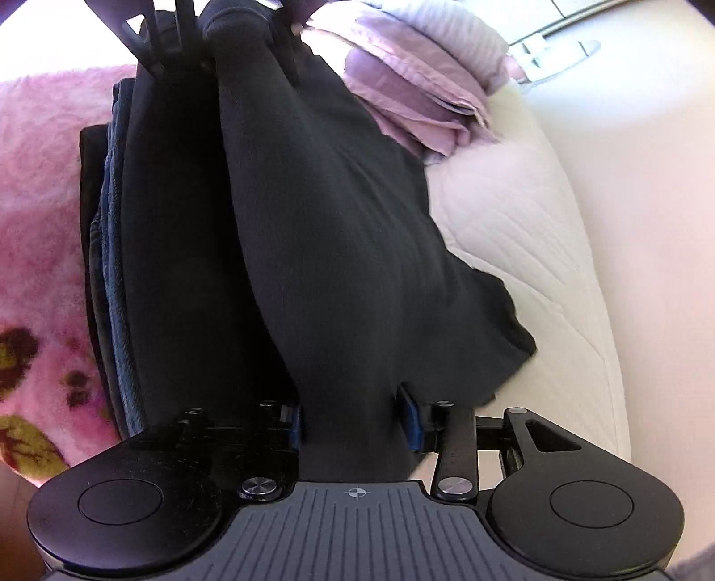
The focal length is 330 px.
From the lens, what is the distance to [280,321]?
10.5 cm

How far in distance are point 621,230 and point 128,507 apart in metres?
0.679

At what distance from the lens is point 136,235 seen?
0.417 ft

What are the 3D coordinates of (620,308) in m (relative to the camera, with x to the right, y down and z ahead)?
(0.407, -0.005, 0.392)

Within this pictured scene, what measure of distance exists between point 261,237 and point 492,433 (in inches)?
3.53

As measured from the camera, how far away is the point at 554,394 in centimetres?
26.7

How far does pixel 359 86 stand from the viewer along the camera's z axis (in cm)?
54.4

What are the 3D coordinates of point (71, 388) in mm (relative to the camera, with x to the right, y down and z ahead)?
(-211, 57, 184)

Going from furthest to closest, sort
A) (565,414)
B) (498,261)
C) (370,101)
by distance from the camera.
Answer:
1. (370,101)
2. (498,261)
3. (565,414)

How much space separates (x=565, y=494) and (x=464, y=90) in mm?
666

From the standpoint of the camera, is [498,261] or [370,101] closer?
[498,261]

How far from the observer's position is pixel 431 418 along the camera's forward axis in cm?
9.8

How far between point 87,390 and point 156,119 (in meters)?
0.198

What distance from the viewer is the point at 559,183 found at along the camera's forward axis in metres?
0.445

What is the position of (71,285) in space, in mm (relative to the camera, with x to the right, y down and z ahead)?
(-232, -22, 207)

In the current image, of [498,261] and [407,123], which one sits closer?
[498,261]

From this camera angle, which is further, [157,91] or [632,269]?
[632,269]

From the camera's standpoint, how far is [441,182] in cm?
54.3

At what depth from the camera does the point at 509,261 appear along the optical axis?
1.234 ft

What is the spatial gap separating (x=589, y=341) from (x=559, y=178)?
32.2 cm

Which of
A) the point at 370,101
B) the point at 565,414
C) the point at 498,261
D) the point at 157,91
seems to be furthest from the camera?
the point at 370,101

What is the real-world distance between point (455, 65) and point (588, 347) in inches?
21.86

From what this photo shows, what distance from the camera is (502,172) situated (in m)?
0.480
